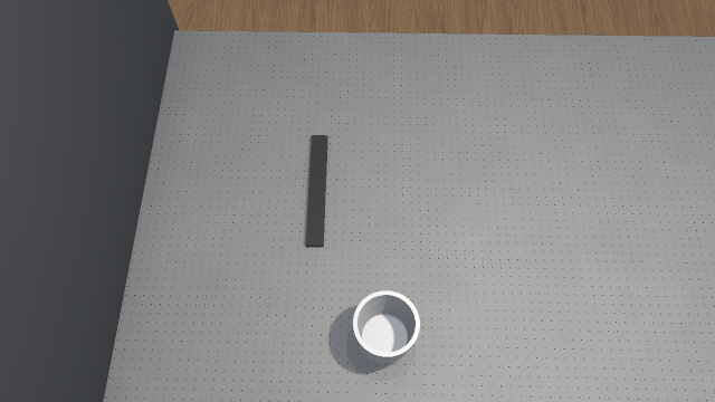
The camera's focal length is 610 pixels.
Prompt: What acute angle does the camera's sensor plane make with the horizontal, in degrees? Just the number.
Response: 26

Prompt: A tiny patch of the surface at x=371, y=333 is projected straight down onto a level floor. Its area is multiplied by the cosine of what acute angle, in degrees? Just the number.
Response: 0

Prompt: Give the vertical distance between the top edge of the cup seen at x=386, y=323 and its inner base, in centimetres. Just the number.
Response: 4.6

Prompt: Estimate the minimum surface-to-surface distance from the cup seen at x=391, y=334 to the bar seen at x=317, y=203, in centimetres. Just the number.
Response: 7.7

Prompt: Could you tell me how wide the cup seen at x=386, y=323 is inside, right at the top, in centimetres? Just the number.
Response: 4.7

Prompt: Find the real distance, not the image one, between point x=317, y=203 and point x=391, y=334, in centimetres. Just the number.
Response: 14.3

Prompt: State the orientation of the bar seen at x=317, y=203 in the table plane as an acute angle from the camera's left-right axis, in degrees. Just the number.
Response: 89

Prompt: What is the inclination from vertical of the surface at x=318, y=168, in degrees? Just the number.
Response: 90

